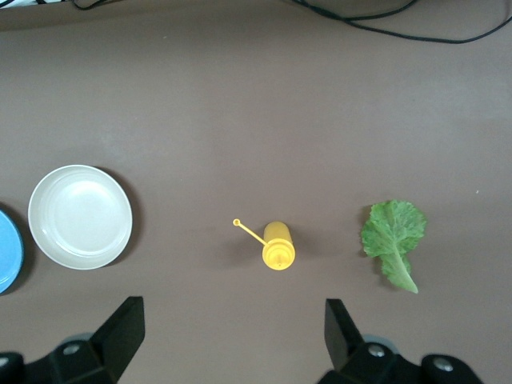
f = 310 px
**In this image, how far are the gripper's fingertips from the yellow squeeze bottle? Report lengths in cm.**
28.1 centimeters.

